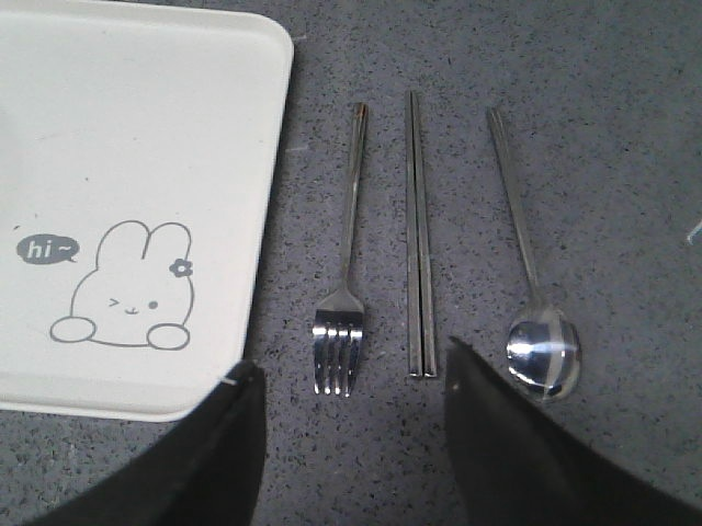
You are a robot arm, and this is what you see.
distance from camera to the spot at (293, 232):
12 in
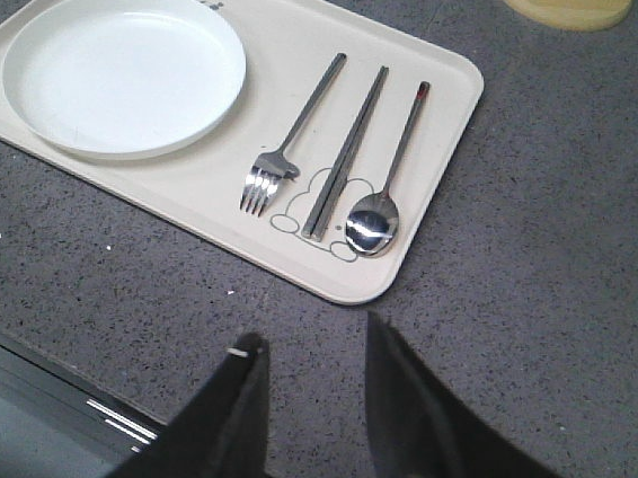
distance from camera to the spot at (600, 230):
17 in
